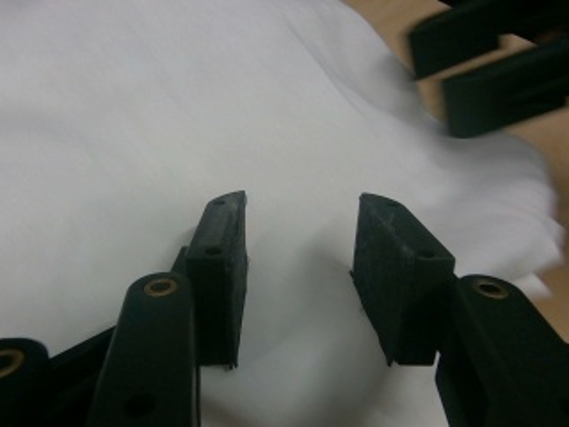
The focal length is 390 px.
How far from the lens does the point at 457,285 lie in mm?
72

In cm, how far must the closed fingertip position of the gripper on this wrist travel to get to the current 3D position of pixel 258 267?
4.6

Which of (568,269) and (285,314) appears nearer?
(285,314)

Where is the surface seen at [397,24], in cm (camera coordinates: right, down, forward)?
(10.6, -17.9, 36.7)

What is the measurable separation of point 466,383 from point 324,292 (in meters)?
0.08

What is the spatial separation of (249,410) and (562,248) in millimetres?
202

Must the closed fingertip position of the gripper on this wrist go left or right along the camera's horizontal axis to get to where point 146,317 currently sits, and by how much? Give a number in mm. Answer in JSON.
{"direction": "left", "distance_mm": 28}

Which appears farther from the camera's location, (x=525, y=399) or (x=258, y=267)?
(x=258, y=267)

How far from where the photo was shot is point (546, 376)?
0.170 ft

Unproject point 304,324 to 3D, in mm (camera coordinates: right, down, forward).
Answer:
(7, 36, 127)

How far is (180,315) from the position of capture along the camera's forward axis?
6.3cm

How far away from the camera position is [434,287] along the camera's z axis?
0.247 feet

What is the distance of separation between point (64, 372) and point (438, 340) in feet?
0.22

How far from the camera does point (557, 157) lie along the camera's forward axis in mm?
271

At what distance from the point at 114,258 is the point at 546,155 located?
281 millimetres

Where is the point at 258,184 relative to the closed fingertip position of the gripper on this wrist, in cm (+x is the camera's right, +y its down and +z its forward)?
(-1.7, -2.0, 6.6)

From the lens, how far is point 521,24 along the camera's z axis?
0.17m

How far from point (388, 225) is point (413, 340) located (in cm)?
2.5

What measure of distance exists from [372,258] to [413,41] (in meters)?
0.12

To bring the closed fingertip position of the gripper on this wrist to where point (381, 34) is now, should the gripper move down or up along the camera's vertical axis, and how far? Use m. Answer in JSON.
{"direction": "up", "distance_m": 0.167}

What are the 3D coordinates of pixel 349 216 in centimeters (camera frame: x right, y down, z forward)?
(2.9, 0.1, 17.4)

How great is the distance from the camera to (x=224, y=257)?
0.245ft

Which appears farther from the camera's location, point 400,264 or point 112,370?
point 400,264

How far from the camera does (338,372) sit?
0.393 ft

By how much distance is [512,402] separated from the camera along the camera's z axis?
0.05 m

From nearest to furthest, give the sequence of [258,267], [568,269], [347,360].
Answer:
[347,360], [258,267], [568,269]

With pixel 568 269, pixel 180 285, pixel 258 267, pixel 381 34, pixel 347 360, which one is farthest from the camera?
pixel 381 34
